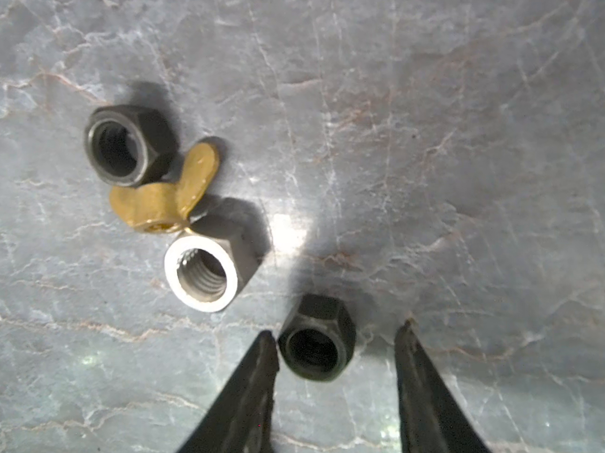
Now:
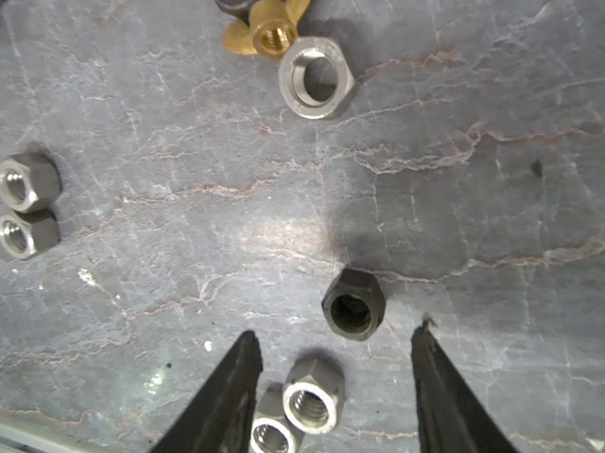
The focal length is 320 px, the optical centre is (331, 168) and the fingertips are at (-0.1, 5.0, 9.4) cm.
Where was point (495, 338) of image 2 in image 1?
out of view
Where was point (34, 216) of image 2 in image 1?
out of view
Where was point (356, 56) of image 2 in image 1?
[255, 239]
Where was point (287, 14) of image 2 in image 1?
[177, 205]
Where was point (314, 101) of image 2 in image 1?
[203, 295]
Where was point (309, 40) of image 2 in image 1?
[199, 239]
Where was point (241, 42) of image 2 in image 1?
[128, 212]
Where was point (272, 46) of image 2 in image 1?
[160, 230]
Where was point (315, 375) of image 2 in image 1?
out of view
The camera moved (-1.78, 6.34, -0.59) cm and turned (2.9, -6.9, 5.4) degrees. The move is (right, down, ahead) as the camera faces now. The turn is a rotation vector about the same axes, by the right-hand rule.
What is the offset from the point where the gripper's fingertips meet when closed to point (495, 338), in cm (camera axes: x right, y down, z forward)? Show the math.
Match in image 1: out of view, so can't triangulate
Estimated depth ≈ 11.5 cm
Right of the camera ≈ 5.9 cm
Down from the camera ≈ 5.8 cm
From the fingertips = (right, down, depth) - fingertips = (5.9, 5.8, 11.5) - (-0.1, 5.0, 9.4) = (6.0, 0.8, 2.1) cm
Between the fingers? no
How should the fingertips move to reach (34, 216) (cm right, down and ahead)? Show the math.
Match in image 1: out of view, so can't triangulate
Estimated depth ≈ 15.9 cm
Right of the camera ≈ -14.9 cm
Down from the camera ≈ 2.3 cm
From the fingertips = (right, down, depth) - fingertips = (-14.9, 2.3, 15.9) - (-0.1, 5.0, 9.4) = (-14.8, -2.7, 6.5) cm
Between the fingers? no
